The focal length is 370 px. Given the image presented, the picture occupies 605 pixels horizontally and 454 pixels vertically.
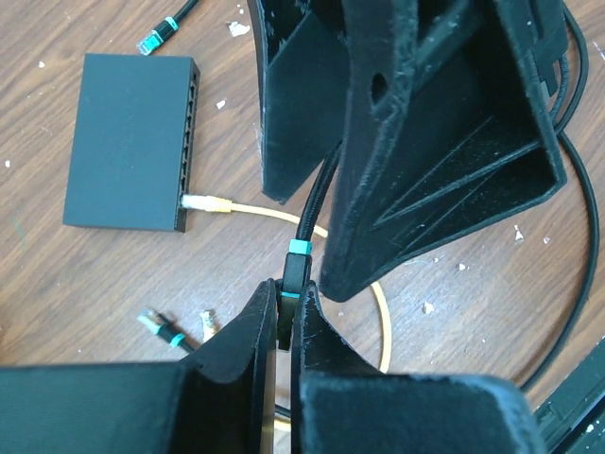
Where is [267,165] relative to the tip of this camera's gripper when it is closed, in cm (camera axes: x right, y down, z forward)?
(-0.9, -5.1, 0.6)

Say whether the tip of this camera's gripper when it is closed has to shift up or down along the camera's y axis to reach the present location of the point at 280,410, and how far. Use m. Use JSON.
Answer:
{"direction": "down", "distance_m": 0.128}

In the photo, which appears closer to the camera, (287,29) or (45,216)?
(287,29)

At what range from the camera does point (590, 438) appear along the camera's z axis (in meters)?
0.302

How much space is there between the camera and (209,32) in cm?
36.1

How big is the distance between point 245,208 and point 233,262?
50 millimetres

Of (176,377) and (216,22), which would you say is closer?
(176,377)

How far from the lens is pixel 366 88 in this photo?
0.256 feet

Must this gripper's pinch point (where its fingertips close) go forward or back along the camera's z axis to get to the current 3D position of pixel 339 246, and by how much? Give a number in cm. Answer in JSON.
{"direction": "back", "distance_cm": 3.5}

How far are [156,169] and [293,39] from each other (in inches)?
9.19

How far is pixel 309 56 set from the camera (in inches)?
5.03

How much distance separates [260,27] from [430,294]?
0.871 ft

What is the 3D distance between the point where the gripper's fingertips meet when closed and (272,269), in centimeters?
18.4

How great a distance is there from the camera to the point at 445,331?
0.320 metres

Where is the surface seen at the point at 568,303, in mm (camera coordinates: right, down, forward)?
(229, 64, 321)

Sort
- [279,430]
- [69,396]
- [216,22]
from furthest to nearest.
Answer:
1. [216,22]
2. [279,430]
3. [69,396]

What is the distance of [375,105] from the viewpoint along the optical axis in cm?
7.9

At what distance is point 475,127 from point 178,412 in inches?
3.98

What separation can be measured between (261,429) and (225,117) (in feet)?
1.013

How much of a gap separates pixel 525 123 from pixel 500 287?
0.269 m

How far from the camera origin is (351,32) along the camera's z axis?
7.3cm

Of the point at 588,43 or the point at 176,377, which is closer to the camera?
the point at 176,377

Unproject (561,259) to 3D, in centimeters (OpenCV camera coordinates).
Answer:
(22.6, 2.7, 32.5)

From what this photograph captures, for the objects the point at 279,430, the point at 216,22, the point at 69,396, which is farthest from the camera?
the point at 216,22

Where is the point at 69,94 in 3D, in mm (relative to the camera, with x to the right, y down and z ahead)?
(-234, -133, 357)

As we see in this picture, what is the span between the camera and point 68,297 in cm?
33.1

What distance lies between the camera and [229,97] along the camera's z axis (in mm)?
352
